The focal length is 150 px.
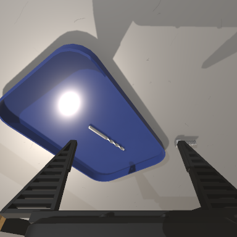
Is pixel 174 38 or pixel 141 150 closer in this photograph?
pixel 174 38

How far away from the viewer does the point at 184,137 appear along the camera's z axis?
23.8cm

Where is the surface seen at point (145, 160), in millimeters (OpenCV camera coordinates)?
(48, 75, 272)

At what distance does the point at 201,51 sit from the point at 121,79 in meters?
0.087

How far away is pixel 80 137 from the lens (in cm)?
23.2

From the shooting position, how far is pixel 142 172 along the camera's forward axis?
30.1 cm

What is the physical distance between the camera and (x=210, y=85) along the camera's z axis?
0.597 feet

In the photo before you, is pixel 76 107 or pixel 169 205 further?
pixel 169 205

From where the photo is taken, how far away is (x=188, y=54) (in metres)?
0.159

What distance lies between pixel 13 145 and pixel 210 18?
305mm

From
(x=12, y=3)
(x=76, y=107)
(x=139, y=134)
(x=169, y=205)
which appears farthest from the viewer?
(x=169, y=205)

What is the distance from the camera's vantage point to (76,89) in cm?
18.1

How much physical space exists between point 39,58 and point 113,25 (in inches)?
3.27

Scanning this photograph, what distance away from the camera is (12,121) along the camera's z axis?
0.204 metres

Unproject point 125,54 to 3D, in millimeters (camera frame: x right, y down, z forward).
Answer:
(7, -66, 158)

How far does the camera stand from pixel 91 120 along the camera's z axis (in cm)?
21.1

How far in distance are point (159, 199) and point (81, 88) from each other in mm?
346
